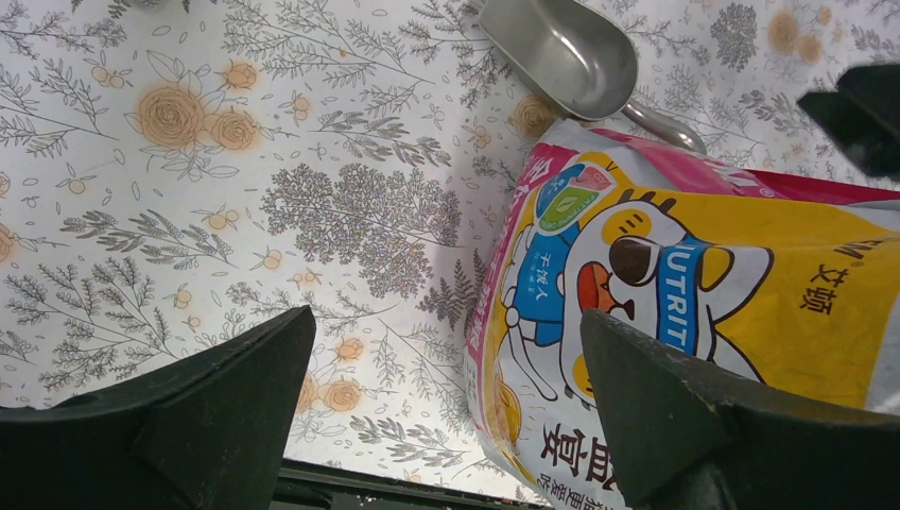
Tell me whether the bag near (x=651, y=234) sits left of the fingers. No
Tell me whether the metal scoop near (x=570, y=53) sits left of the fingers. No
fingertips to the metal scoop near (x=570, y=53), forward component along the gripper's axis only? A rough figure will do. Around 31 centimetres
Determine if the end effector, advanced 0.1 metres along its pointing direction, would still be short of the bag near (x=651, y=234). No
